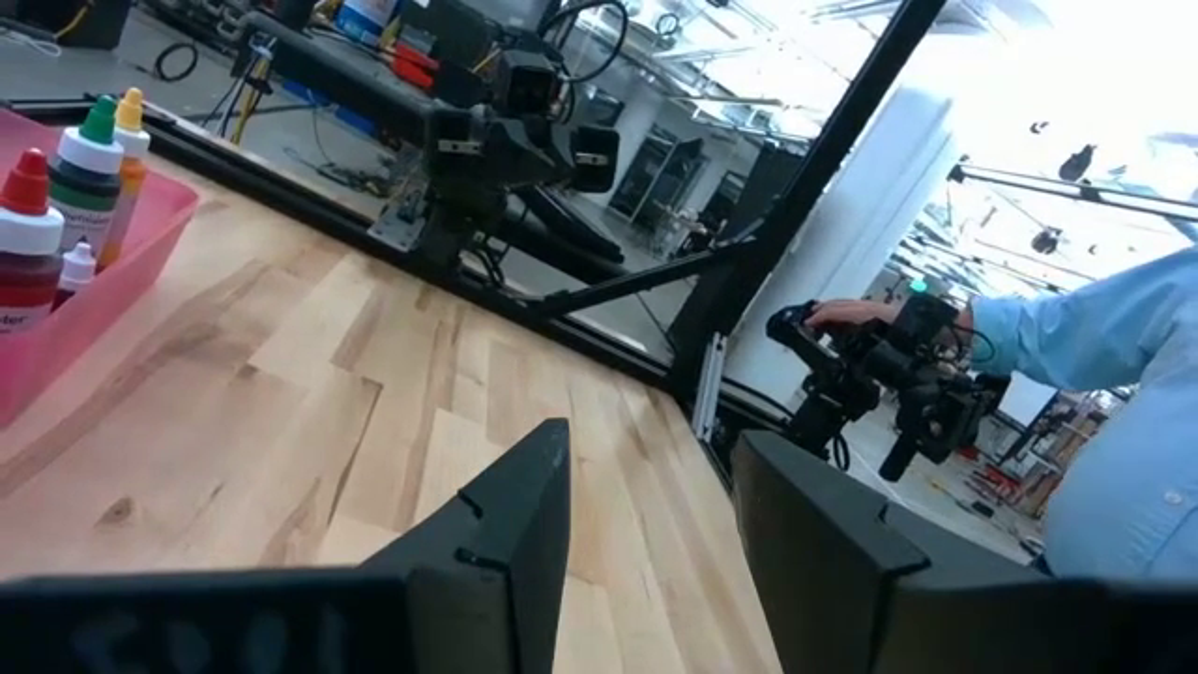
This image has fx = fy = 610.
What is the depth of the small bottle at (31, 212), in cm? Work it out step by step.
Actual span: about 5.7 cm
Edge pixels: (31, 150), (31, 326)
Span in pixels = 326 - 150 = 176 px
Distance = focal length * actual span / span in pixels = 610 * 5.7 / 176 = 19.8 cm
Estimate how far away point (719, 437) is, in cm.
59.4
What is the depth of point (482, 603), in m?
0.05
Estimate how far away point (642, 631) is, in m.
0.32
